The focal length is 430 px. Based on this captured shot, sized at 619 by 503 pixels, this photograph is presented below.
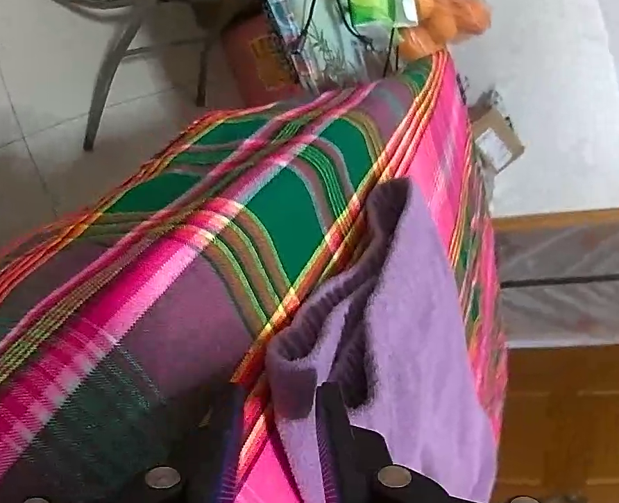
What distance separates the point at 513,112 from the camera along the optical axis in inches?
54.05

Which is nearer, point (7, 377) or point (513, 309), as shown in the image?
point (7, 377)

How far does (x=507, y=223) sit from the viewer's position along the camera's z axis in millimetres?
1566

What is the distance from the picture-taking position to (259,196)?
15.5 cm

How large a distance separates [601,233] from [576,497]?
3.727 ft

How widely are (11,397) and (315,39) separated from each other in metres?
0.51

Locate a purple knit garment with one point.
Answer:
(413, 335)

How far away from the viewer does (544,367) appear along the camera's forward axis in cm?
183.9

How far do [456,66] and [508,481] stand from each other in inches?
59.70

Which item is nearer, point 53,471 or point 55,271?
point 53,471

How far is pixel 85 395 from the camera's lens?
0.09 metres

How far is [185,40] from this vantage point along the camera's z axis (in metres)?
1.06

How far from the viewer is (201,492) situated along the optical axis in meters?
0.07

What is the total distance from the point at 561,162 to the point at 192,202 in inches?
62.46

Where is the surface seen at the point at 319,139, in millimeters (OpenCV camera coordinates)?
(5, -54, 203)

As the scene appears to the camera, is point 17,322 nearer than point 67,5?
Yes

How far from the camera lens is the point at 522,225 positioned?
1.54 meters

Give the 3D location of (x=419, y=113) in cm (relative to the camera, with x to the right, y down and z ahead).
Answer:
(9.8, -12.3, 35.8)
